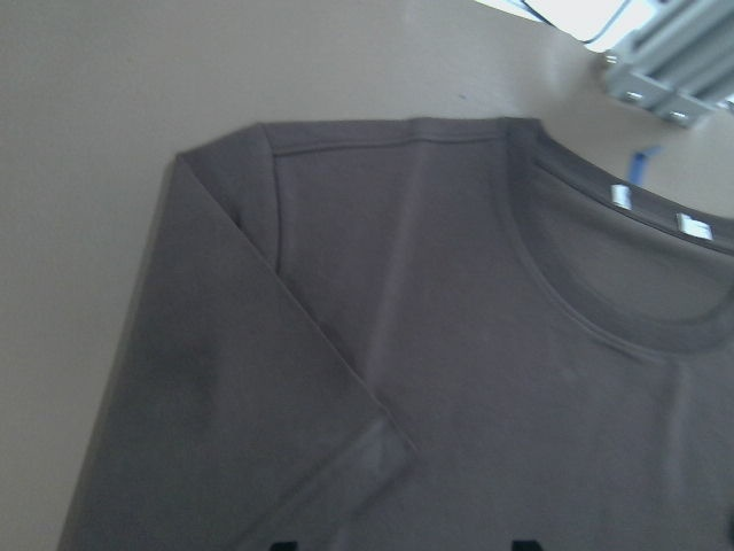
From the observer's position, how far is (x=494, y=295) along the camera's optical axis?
275 mm

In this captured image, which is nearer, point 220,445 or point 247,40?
point 220,445

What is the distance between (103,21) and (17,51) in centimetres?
4.0

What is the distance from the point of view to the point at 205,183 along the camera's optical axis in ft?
0.808

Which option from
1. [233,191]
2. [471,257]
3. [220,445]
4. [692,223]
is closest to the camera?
[220,445]

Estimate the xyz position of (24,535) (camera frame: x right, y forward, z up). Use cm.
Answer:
(-12.8, 19.7, -9.6)

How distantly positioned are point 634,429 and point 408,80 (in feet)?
0.726

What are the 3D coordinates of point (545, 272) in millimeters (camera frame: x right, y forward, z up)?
(95, 287, 3)

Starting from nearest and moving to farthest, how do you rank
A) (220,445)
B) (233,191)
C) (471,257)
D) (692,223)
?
(220,445) < (233,191) < (471,257) < (692,223)

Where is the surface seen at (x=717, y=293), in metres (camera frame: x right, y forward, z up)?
(0.208, 0.317, -0.009)

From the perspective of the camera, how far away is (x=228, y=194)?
24.8 cm

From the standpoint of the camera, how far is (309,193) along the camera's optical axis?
10.20 inches

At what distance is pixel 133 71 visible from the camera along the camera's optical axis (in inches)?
9.79

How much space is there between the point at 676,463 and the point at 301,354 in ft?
0.684

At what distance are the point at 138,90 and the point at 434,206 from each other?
0.152 m

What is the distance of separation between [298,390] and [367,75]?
0.550ft

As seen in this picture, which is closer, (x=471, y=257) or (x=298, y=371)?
(x=298, y=371)

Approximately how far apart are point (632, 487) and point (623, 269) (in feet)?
0.382

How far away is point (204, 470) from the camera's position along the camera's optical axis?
218 mm

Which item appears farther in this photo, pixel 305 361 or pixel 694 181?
pixel 694 181

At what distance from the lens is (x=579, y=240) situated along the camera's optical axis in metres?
0.298

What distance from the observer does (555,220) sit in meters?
0.296

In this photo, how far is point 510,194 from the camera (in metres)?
0.291
